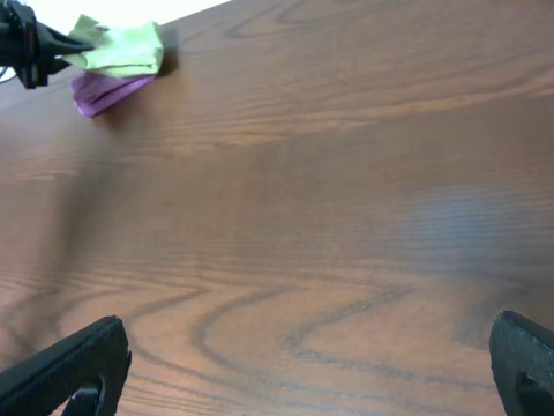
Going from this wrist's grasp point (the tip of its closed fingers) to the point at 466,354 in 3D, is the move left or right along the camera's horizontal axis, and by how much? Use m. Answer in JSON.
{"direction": "right", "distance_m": 0.126}

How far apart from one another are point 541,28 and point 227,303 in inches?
16.27

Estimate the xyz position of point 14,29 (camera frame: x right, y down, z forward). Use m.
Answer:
(-0.345, -0.235, 0.513)

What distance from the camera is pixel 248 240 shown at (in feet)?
1.255

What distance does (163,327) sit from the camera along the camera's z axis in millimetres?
375

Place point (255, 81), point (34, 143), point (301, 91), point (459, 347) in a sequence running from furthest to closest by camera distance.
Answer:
point (34, 143) → point (255, 81) → point (301, 91) → point (459, 347)

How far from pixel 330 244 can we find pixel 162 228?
0.691 ft

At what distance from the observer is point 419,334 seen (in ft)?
0.887

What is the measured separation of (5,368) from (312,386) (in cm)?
37.2

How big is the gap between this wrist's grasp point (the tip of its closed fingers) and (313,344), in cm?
22.1

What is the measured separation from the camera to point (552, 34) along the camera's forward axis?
1.139 feet

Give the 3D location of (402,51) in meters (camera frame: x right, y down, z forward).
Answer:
(0.146, -0.182, 0.424)

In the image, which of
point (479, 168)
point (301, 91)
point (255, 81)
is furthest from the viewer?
point (255, 81)

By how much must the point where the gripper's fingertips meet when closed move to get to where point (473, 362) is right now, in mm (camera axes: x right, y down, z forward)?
(129, 71, 152)

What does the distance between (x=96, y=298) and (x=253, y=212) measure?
0.677ft

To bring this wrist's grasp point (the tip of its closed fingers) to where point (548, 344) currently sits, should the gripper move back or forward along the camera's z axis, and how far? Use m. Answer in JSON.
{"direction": "back", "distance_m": 0.024}

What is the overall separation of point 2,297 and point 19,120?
43.9 cm

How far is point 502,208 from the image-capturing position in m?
0.288

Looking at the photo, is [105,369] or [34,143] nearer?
[105,369]

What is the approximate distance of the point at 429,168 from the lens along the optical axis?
0.334 meters

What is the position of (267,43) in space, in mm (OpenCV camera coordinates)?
(-13, -241, 548)

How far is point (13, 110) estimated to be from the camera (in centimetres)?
83.7

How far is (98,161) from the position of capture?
58.1 centimetres

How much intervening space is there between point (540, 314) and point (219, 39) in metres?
0.575

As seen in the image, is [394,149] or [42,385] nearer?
[42,385]

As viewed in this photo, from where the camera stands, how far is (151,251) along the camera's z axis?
43.4 centimetres
